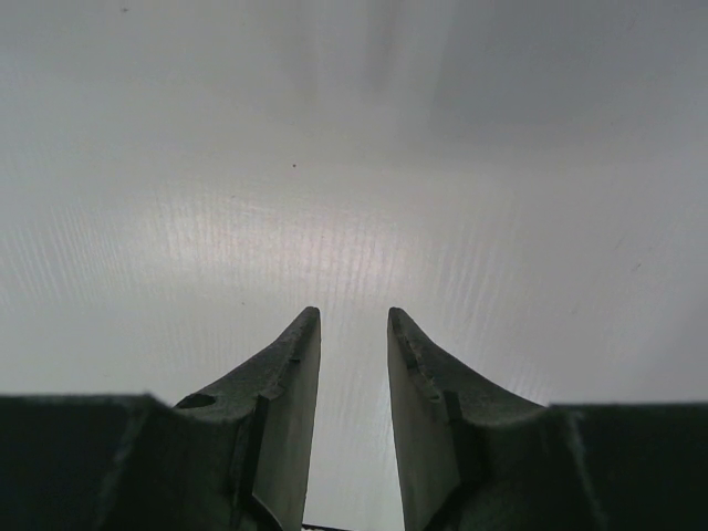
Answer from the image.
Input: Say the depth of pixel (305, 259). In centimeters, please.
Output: 20.9 centimeters
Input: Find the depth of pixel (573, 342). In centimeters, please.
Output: 22.4 centimeters
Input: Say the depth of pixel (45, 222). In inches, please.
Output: 8.2 inches
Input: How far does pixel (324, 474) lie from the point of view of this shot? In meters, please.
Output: 0.301 meters
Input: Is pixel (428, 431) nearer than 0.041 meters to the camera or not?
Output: No
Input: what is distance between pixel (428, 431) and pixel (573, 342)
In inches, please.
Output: 7.4 inches
